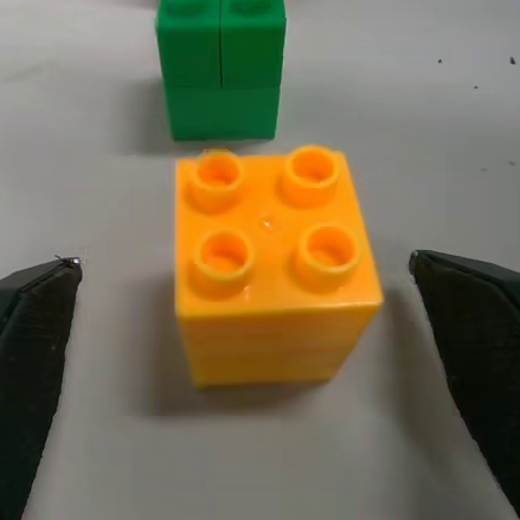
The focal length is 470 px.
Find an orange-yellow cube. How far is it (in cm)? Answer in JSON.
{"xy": [278, 293], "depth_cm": 7.4}
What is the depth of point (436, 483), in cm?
8.4
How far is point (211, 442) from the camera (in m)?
0.09
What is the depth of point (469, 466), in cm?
8.5
